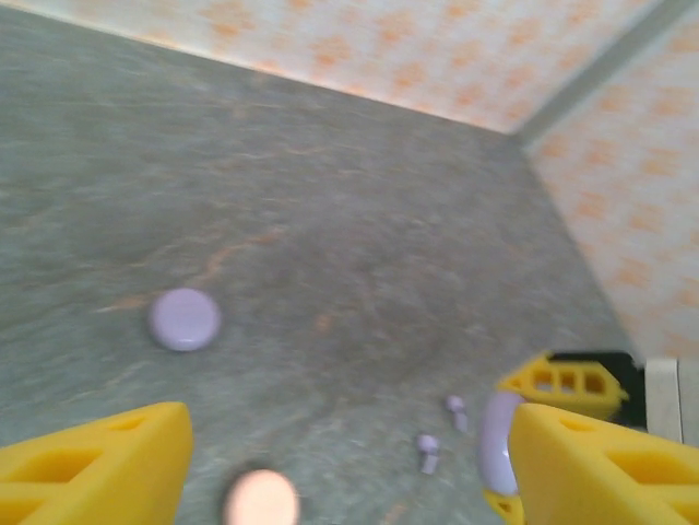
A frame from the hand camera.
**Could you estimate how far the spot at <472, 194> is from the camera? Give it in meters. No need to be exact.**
The depth is 0.66 m.

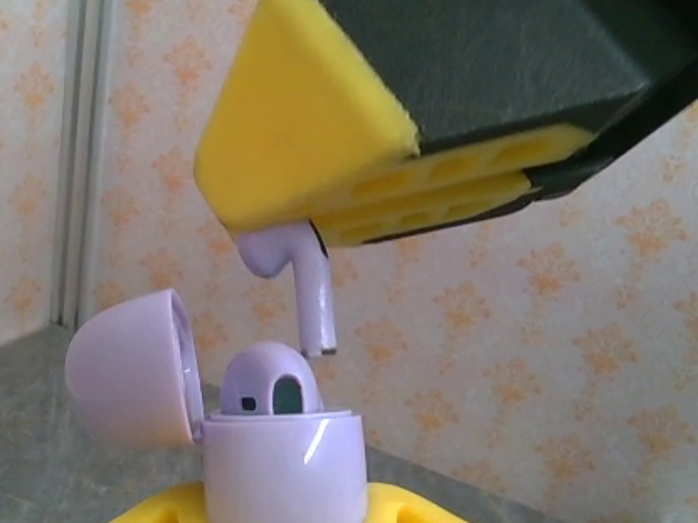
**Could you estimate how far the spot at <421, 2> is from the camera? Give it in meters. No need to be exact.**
The depth is 0.10 m.

